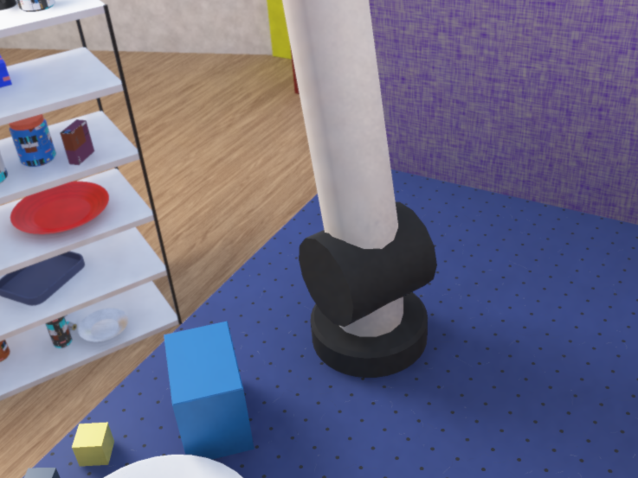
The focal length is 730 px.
(1) I'd like to know which is nearer the camera: the surface at (438, 286) or the block seen at (208, 391). Reply in plain English.
Solution: That's the block seen at (208, 391).
(2) I'd like to know which is nearer the camera: the surface at (65, 237) or the surface at (305, 254). Reply in plain English.
Solution: That's the surface at (305, 254).
(3) I'd like to know which is nearer the camera: the surface at (151, 365) or the surface at (209, 353). Reply in plain English.
Solution: That's the surface at (209, 353).
